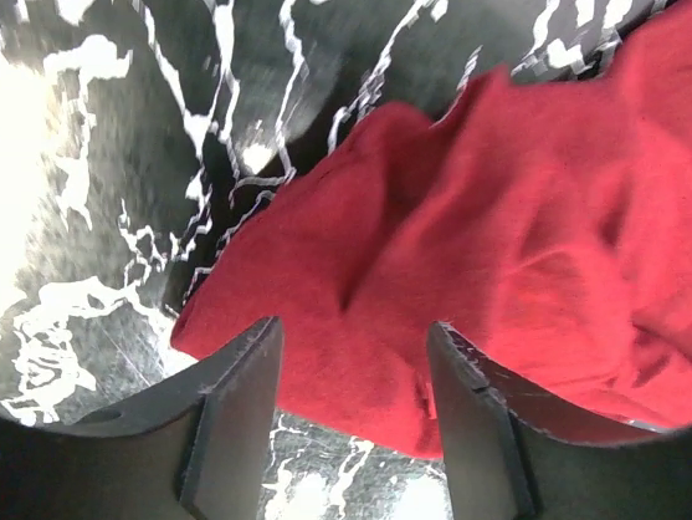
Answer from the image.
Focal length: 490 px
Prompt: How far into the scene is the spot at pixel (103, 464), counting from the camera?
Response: The camera is 2.0 inches from the spot at pixel (103, 464).

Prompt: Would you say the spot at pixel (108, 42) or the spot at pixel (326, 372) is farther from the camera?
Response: the spot at pixel (326, 372)

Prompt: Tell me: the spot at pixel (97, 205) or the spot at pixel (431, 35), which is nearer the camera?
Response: That's the spot at pixel (97, 205).

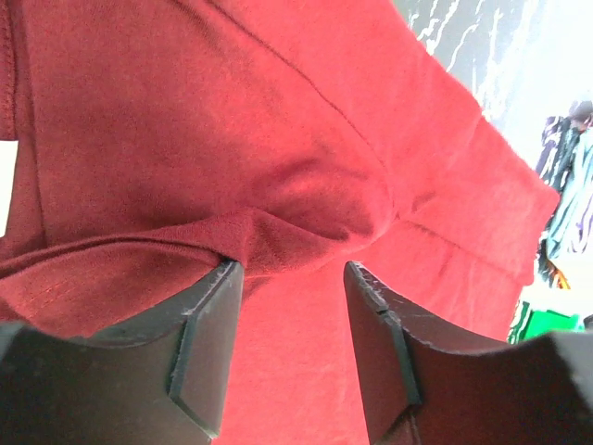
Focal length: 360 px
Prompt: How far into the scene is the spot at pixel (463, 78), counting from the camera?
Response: The camera is 11.4 inches from the spot at pixel (463, 78).

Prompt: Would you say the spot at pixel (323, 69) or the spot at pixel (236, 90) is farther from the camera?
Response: the spot at pixel (323, 69)

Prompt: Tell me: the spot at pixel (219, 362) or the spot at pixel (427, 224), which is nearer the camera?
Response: That's the spot at pixel (219, 362).

